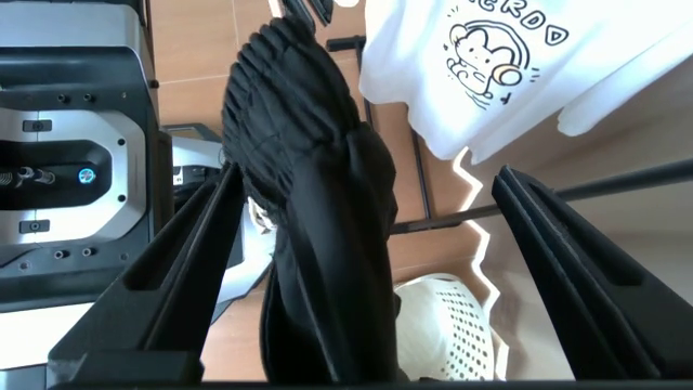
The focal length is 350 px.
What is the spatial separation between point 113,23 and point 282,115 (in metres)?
0.373

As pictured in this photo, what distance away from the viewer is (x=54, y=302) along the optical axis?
13.11 inches

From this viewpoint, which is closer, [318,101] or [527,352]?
[318,101]

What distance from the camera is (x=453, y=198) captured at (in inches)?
51.28

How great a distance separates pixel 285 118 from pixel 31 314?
1.196 feet

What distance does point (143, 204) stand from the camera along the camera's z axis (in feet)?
1.240

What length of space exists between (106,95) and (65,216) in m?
0.140

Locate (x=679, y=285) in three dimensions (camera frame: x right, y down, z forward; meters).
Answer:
(0.598, 0.161, 0.606)

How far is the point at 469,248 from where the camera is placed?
1314 mm

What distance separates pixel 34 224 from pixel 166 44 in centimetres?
117.4

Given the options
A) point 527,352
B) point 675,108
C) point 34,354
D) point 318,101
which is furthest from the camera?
point 527,352

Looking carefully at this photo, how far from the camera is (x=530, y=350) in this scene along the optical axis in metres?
0.992

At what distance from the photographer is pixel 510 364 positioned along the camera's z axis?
1036 millimetres

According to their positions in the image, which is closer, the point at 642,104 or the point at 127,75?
the point at 127,75

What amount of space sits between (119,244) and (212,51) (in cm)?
114.4

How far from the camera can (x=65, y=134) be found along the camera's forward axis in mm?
364

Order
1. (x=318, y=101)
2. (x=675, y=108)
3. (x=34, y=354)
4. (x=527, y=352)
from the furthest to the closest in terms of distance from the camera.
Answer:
(x=527, y=352)
(x=675, y=108)
(x=34, y=354)
(x=318, y=101)

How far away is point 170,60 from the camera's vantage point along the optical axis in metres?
1.291

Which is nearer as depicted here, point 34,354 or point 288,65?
point 288,65

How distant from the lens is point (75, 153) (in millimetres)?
369

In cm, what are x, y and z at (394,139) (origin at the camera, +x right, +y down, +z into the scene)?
(19.5, -20.8, 130.9)

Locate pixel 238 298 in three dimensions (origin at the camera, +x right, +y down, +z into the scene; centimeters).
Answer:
(-29.5, 29.5, 98.8)

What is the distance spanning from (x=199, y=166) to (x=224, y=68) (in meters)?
0.480
